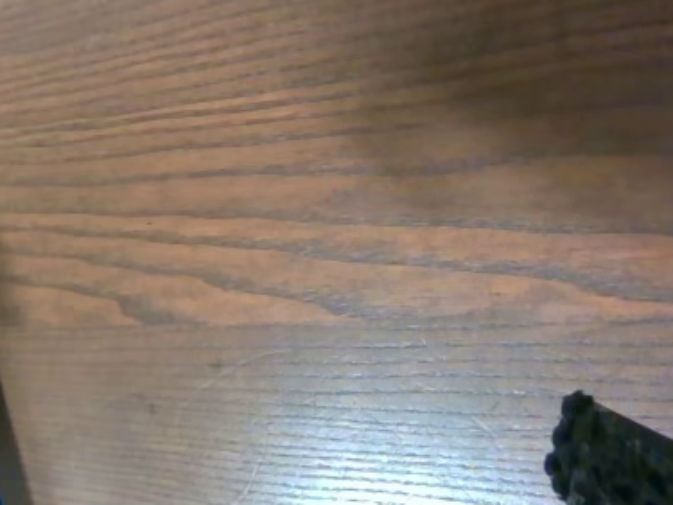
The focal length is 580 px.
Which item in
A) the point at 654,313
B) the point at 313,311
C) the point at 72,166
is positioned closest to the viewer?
the point at 654,313

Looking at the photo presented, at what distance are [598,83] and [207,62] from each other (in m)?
0.143

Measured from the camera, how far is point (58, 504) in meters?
0.255

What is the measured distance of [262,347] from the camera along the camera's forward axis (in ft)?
0.751

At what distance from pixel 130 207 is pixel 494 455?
0.173 meters

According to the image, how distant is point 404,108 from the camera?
216mm

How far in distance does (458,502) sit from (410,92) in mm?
144

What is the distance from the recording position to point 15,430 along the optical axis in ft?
0.862

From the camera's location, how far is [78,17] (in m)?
0.257

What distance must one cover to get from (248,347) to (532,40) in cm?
14.9

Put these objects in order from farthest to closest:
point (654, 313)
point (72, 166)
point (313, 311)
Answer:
point (72, 166), point (313, 311), point (654, 313)

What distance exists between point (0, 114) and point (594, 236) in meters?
0.266

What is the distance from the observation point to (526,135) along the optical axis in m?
0.206

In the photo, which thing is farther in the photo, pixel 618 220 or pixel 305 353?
pixel 305 353

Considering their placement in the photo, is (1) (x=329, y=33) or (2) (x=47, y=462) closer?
(1) (x=329, y=33)

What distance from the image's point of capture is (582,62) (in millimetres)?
202

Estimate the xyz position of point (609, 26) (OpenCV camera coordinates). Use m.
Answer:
(0.085, -0.072, 0.200)

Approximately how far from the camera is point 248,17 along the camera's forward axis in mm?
234

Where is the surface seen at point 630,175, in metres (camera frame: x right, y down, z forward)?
(0.090, -0.024, 0.198)

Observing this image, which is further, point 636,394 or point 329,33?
point 329,33

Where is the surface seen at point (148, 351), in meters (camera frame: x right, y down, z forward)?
(-0.082, 0.043, 0.243)

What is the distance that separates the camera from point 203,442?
0.235 meters

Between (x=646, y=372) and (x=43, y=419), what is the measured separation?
0.245 meters
